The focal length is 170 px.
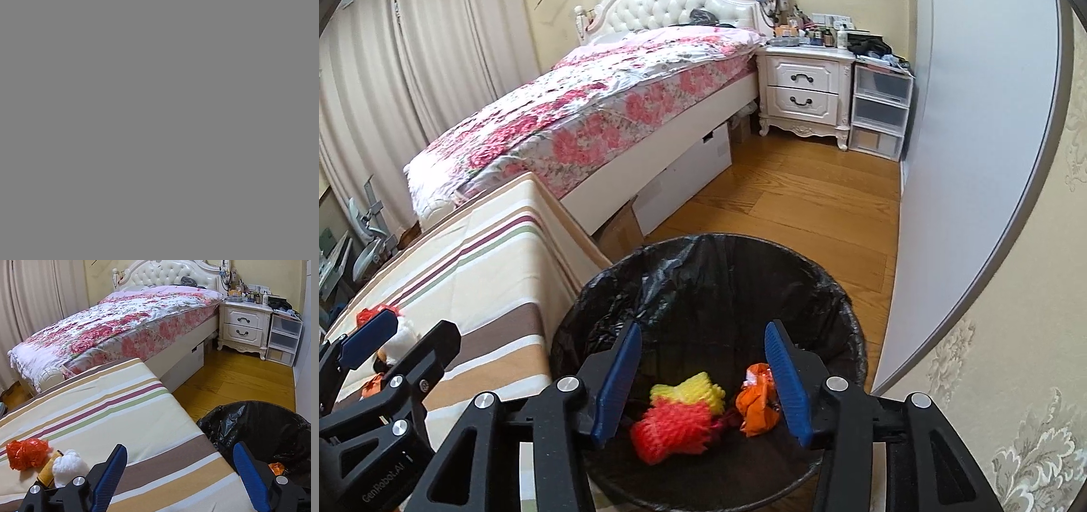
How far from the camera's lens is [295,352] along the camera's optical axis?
4.119ft

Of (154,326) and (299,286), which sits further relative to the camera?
(299,286)

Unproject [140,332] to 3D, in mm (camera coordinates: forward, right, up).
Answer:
(790, -75, 257)

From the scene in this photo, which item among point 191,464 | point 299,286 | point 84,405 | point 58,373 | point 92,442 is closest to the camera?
point 191,464

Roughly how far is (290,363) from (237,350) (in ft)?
2.060

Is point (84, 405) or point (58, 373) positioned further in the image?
point (58, 373)

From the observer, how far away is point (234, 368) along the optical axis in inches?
56.48

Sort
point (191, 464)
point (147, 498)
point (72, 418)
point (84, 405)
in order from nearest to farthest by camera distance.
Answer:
1. point (147, 498)
2. point (191, 464)
3. point (72, 418)
4. point (84, 405)

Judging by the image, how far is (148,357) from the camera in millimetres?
892

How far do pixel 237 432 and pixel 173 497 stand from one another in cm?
22.2

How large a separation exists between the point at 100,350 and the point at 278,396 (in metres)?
1.256

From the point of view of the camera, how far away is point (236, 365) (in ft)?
4.843

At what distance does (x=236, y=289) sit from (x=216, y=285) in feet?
0.859

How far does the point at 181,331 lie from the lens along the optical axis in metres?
1.087

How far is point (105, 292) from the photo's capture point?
2.765 meters

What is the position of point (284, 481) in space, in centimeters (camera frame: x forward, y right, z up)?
(5.5, 6.2, -4.6)

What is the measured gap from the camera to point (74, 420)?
0.846ft

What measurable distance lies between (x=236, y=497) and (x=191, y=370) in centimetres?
130.7

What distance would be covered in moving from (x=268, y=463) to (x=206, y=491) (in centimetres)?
26.4

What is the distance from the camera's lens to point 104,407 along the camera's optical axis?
26.8 centimetres

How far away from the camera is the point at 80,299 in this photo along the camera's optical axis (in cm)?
263.7

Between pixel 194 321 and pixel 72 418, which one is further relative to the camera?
pixel 194 321

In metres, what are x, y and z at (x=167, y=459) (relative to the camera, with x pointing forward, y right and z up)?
(0.177, 0.012, -0.082)
